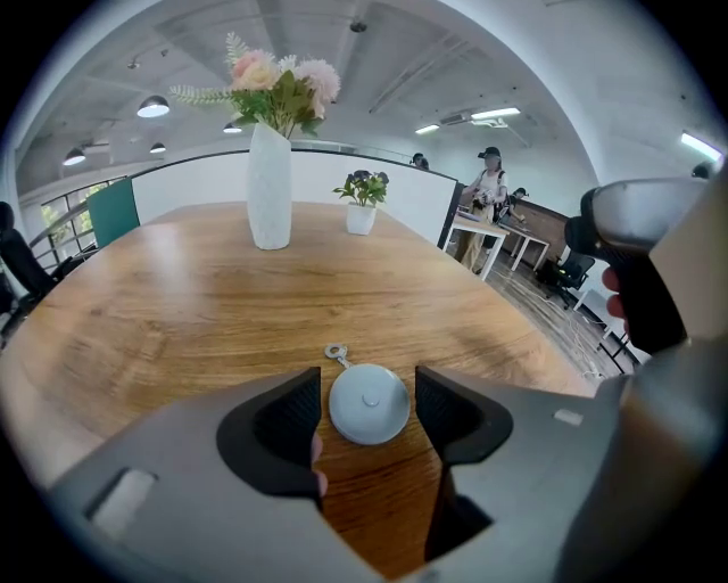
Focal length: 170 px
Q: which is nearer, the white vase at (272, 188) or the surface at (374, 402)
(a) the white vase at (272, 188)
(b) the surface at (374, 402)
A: (b)
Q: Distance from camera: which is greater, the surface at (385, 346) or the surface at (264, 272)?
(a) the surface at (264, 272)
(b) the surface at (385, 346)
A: (a)
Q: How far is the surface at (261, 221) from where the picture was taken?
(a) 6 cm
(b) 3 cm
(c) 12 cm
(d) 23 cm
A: (d)
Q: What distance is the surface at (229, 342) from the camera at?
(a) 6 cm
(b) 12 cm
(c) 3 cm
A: (b)
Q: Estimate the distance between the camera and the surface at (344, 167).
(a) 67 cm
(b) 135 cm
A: (a)
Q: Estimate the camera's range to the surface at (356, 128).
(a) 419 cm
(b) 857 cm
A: (a)
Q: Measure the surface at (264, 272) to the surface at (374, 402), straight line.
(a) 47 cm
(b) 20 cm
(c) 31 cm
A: (b)
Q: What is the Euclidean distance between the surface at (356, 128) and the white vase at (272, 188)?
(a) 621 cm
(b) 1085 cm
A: (a)
